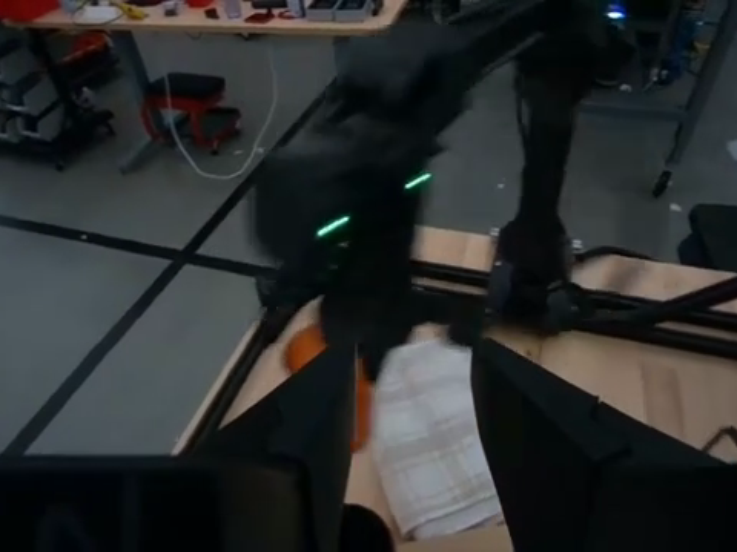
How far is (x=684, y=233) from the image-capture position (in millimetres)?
2116

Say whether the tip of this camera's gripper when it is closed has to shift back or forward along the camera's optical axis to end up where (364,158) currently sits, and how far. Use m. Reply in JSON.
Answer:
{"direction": "forward", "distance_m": 0.197}

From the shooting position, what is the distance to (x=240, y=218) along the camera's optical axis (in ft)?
8.060

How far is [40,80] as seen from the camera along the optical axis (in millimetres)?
2753

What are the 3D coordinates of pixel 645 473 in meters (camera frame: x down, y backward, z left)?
(0.021, -0.052, -0.030)

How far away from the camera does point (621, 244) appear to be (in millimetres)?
2092

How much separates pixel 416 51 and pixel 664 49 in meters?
3.518

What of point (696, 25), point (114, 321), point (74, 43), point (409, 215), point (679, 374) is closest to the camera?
point (409, 215)

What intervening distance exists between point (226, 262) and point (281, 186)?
6.583 ft

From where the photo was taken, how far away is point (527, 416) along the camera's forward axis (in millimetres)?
77

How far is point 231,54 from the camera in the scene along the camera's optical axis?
12.997 feet

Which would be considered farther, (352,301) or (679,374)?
(679,374)

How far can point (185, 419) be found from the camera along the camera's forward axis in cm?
164.0

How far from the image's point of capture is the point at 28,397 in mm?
1755

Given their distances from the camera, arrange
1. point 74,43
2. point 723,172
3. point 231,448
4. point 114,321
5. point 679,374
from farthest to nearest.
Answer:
point 74,43 > point 723,172 > point 114,321 > point 679,374 > point 231,448

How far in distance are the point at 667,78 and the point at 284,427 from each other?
3.905 metres

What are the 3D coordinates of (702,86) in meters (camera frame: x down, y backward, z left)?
(-0.754, -1.939, -1.328)

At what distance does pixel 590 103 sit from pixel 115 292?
227.4 cm

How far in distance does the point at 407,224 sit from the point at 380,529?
0.789 ft

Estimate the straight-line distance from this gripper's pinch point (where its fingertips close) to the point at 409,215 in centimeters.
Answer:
24.5

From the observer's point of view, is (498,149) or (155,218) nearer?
(155,218)

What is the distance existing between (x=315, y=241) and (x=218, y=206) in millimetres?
2387

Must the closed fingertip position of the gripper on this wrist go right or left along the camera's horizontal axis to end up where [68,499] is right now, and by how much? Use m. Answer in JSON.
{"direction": "left", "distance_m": 0.033}

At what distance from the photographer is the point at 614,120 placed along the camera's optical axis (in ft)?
9.557

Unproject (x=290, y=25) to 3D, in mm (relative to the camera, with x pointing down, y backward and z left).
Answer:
(-1046, -2077, 323)

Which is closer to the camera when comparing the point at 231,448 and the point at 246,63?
the point at 231,448

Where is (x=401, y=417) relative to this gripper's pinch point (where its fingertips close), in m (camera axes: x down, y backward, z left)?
(0.157, -0.510, -0.029)
